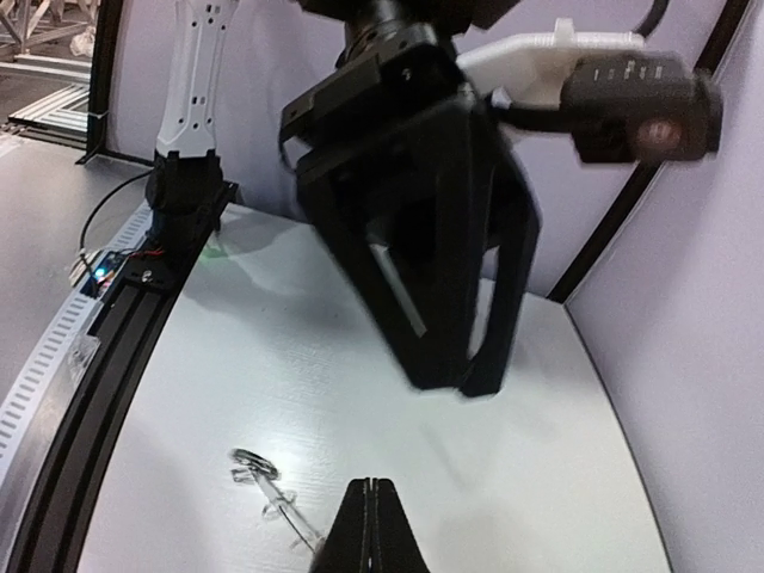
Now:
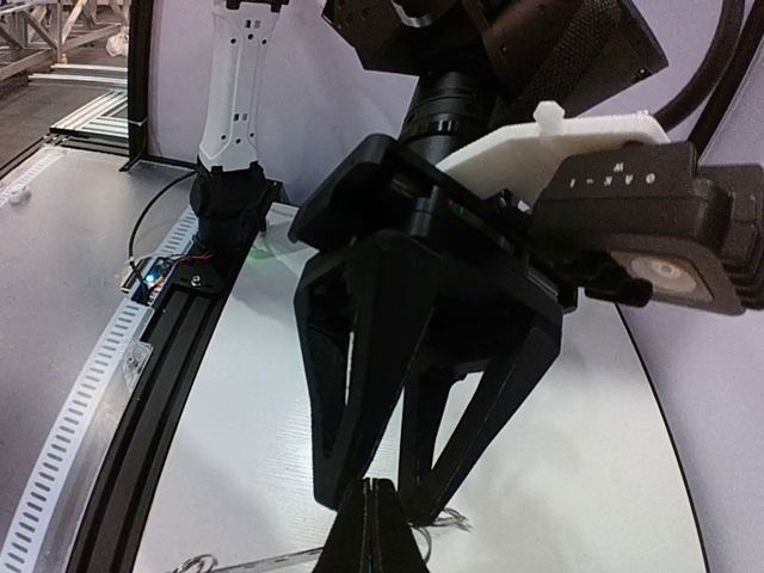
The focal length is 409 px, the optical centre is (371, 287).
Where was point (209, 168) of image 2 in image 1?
[166, 154]
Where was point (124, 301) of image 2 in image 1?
[73, 293]
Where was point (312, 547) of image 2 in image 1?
[265, 554]
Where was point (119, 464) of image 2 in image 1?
[62, 463]
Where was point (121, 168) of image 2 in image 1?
[77, 161]
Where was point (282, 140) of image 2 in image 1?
[241, 140]
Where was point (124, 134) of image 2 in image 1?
[83, 127]
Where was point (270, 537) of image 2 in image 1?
[220, 543]
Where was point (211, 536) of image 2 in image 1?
[158, 541]
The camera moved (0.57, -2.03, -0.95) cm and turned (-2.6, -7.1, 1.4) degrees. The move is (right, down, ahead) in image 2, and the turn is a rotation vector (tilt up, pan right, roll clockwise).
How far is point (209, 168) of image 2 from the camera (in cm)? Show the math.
Match in image 1: (166, 154)
Lens distortion: too large to triangulate
Depth by eye ≈ 42.5 cm
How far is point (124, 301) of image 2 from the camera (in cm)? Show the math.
Match in image 1: (73, 293)
Lens distortion: too large to triangulate
Depth by eye ≈ 44.6 cm
